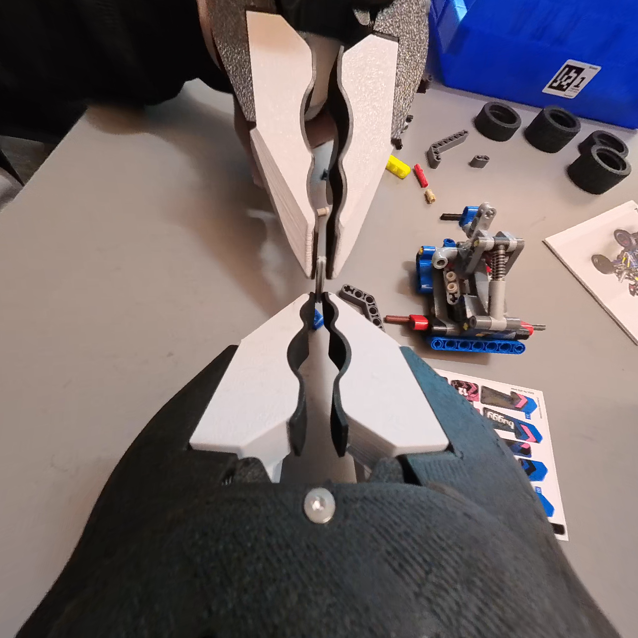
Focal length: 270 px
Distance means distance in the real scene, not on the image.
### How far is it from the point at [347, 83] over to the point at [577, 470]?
approximately 0.241m

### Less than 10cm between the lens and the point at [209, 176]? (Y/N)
N

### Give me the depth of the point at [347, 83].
approximately 0.112m

